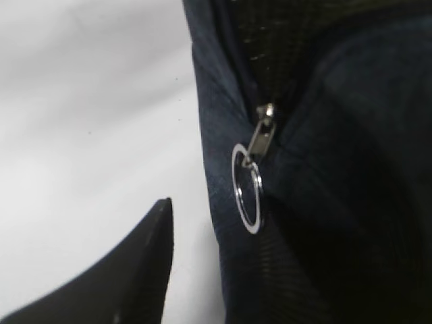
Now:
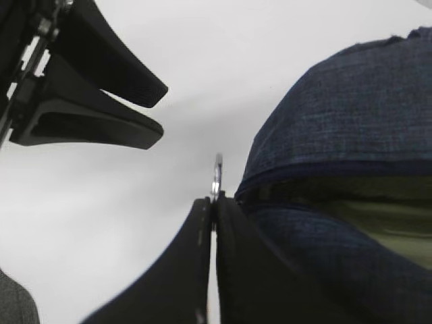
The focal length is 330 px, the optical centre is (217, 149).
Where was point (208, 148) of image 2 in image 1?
[151, 51]
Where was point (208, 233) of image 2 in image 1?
on the gripper
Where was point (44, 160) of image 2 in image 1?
out of view
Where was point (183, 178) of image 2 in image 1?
[117, 94]
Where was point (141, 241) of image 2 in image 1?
[59, 185]
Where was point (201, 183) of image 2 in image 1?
[144, 98]
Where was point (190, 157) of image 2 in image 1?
[125, 66]
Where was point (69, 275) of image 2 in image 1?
out of view
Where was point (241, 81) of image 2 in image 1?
out of view
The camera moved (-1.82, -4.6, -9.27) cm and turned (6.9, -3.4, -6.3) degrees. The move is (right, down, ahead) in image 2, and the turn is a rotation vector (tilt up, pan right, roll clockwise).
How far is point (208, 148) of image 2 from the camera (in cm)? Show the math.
Match in image 1: (151, 51)
Lens distortion: small
Corrected for the turn = (151, 51) rotated by (-6.9, 3.4, 6.3) degrees = (181, 88)
Disparity in y = 88 - 148 = -60 px
Pixels from centre = 88 - 149 = -61 px
Depth = (focal length · move down - pixels from centre · move ahead) / disparity = (330 · (-4.6) - (-61) · (-9.27)) / (-60) = (-1518 - 565.47) / (-60) = -2083.47 / (-60) = 34.7 cm
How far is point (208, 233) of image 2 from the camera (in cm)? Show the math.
Match in image 1: it moves with the camera, so can't triangulate
Estimated depth ≈ 9.2 cm
